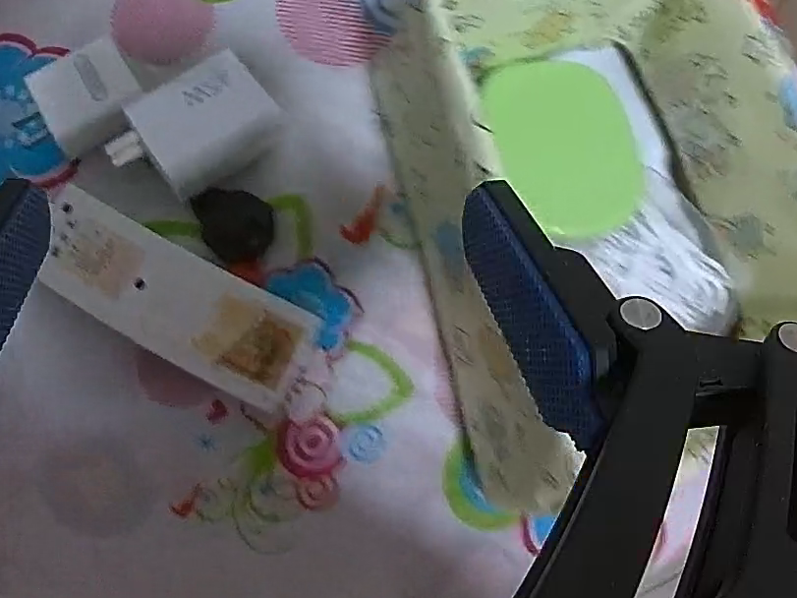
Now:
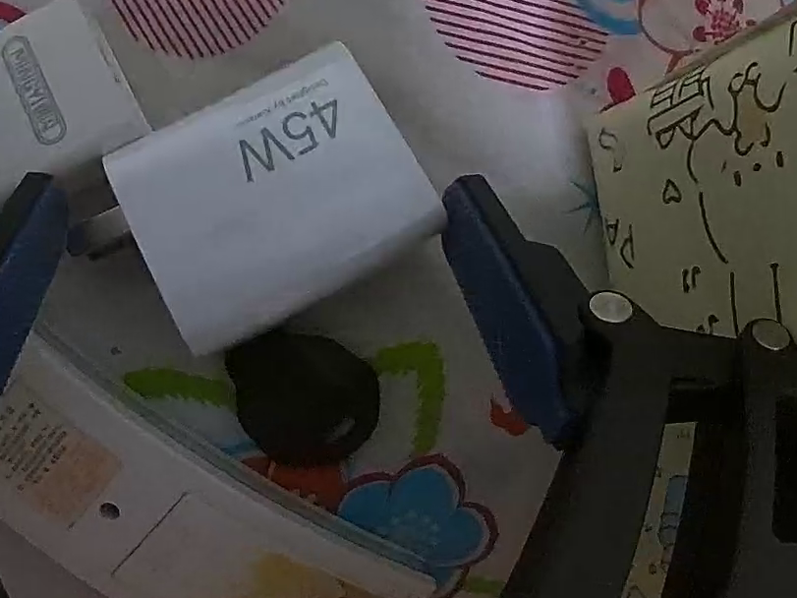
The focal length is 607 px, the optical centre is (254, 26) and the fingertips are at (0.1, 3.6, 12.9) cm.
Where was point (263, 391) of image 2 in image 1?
[214, 221]
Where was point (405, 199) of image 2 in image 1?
[267, 116]
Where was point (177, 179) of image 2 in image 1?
[163, 106]
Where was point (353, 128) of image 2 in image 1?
[236, 83]
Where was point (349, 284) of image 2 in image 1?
[249, 160]
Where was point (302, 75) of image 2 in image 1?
[210, 63]
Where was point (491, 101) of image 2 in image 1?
[321, 74]
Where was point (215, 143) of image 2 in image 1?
[173, 93]
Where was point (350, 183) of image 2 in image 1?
[238, 108]
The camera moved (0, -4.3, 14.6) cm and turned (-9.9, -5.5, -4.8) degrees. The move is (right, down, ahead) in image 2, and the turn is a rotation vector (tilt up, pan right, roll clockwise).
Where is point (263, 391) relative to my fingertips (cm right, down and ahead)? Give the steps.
In image 1: (214, 221)
Lens distortion: too large to triangulate
Depth ~ 11.8 cm
Right of the camera ~ 0.2 cm
Down from the camera ~ 8.2 cm
From the fingertips = (right, down, depth) - fingertips = (0.2, 8.2, 11.8) - (0.1, 3.6, 12.9) = (0.1, 4.6, -1.1) cm
Between the fingers? no
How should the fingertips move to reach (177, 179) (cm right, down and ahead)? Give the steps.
In image 1: (163, 106)
Lens distortion: small
Corrected for the turn = (163, 106) rotated by (9.9, 5.5, 4.8) degrees = (221, -5)
Disparity in y = -5 - 179 = -184 px
Pixels from centre = -5 - 26 = -31 px
Depth = (focal length * move down - pixels from centre * move ahead) / disparity = (607 * (-4.3) - (-31) * 14.6) / (-184) = (-2610.1 - (-452.6)) / (-184) = -2157.5 / (-184) = 11.7 cm
Right of the camera = (x - centre x) * depth / focal length = (177 - 254) * 11.7 / 607 = -1.5 cm
Down from the camera = (y - centre y) * depth / focal length = (179 - 26) * 11.7 / 607 = 2.9 cm
From the fingertips = (right, down, depth) - fingertips = (-1.5, 2.9, 11.7) - (0.1, 3.6, 12.9) = (-1.6, -0.7, -1.2) cm
Between the fingers? yes
